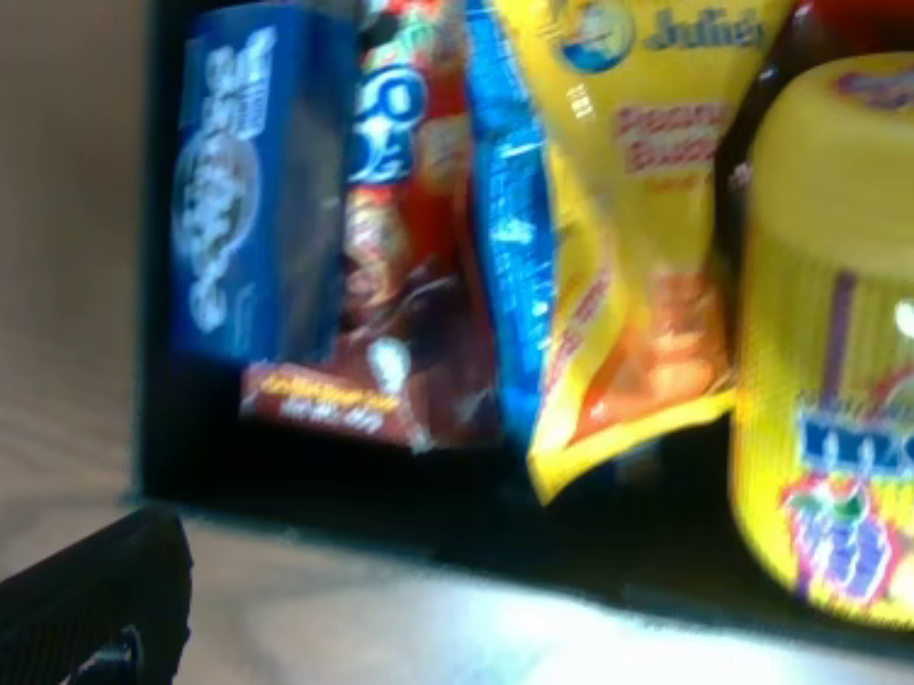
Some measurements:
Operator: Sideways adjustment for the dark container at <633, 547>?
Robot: 1.5 centimeters right.
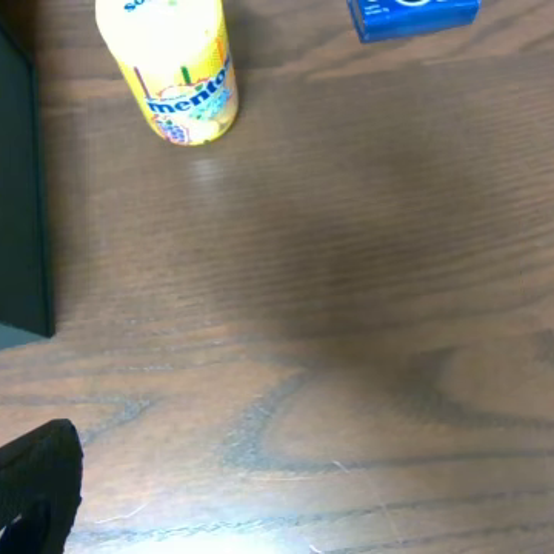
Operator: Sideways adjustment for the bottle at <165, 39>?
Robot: 6.8 centimeters left.
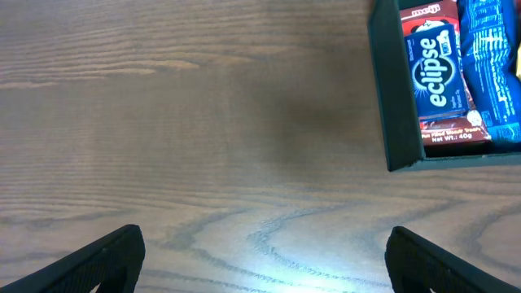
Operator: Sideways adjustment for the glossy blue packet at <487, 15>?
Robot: 19.8 centimeters right.
